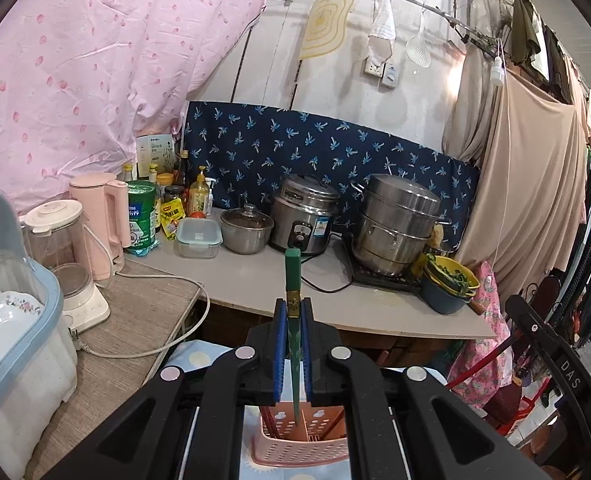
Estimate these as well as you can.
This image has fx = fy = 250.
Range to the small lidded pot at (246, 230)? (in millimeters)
790
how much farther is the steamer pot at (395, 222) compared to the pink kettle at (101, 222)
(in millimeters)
309
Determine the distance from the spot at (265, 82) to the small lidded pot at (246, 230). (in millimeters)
743
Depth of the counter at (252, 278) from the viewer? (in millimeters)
716
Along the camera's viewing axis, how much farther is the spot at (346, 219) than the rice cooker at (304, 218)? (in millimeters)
319
